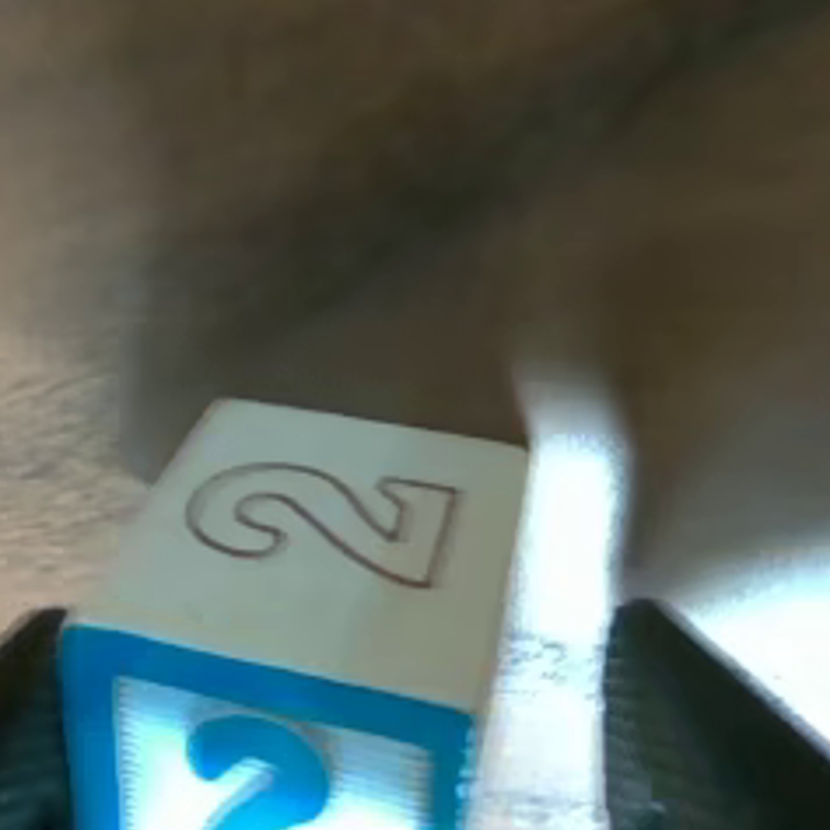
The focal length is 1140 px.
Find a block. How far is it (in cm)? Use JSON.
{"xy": [278, 653], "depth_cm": 7.5}
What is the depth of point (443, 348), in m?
0.096
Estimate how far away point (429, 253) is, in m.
0.093
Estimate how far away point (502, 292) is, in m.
0.093
